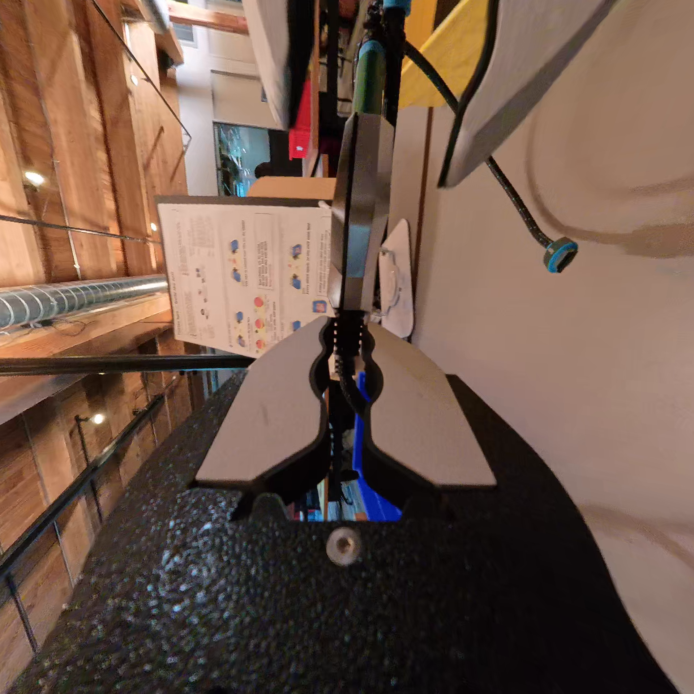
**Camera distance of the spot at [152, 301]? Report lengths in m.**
4.44 meters

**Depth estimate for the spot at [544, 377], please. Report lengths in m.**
0.26 meters

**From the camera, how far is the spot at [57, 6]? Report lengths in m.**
3.00 meters

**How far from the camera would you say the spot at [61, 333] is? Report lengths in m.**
2.61 meters

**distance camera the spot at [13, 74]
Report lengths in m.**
2.82 meters

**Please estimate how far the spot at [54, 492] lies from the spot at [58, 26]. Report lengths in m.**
4.89 meters

